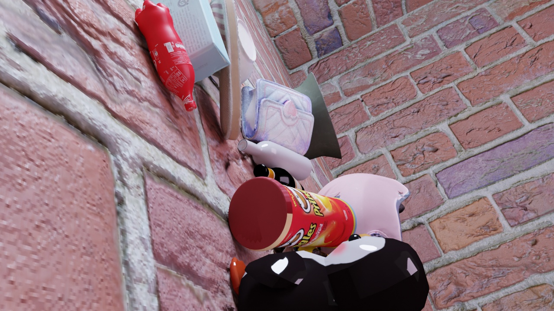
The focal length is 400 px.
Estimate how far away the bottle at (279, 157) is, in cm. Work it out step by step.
Edges: (238, 143), (311, 171)
Real size parallel to the image plane ≈ 14.8 cm
Apparent size = √((311 − 238)² + (171 − 143)²) = 78 px
Distance = focal length × real size ÷ apparent size = 400 × 14.8 ÷ 78 = 75.9 cm
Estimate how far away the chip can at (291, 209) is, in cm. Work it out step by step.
Edges: (231, 198), (353, 233)
Real size parallel to the image plane ≈ 17.4 cm
Apparent size = √((353 − 231)² + (233 − 198)²) = 127 px
Distance = focal length × real size ÷ apparent size = 400 × 17.4 ÷ 127 = 54.8 cm
